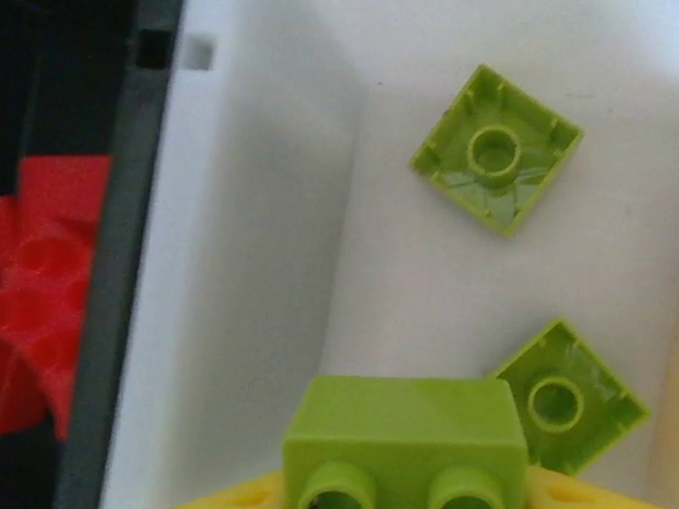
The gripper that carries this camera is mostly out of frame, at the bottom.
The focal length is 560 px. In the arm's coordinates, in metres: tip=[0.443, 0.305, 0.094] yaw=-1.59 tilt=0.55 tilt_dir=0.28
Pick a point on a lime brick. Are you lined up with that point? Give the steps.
Lime brick: pixel (406, 470)
Spot straight below the gripper: (407, 496)
Gap right in the picture ≈ 0.004 m
Gap up in the picture ≈ 0.010 m
Picture right, in the arm's axes = (cos(yaw), sin(yaw)) = (cos(-1.59), sin(-1.59)) = (-0.019, -1.000)
Picture up, in the arm's axes = (-sin(yaw), cos(yaw)) = (1.000, -0.019)
Move = gap right · picture right + gap up · picture up = 0.004 · (-0.019, -1.000) + 0.010 · (1.000, -0.019) = (0.010, -0.004) m
Goal = tip + move = (0.443, 0.305) + (0.010, -0.004) = (0.453, 0.301) m
Length of the move = √(0.010² + (-0.004)²) = 0.011 m
Lined up (within 0.02 m)? 0.011 < 0.02, so yes
